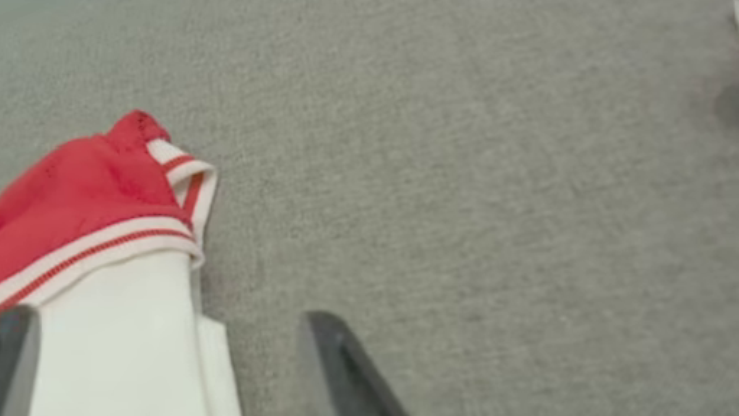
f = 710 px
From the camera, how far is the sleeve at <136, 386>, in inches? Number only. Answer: 5.5
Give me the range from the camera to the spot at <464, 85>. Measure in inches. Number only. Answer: 8.3
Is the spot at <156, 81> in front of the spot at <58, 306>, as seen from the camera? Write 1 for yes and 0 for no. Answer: 0
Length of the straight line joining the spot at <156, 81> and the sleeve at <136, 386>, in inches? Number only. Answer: 5.4
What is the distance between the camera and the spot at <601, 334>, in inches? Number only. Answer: 6.0
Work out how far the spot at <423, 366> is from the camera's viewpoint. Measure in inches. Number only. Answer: 5.9
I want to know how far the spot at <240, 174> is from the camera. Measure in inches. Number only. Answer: 7.9
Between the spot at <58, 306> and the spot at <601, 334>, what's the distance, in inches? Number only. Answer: 4.6
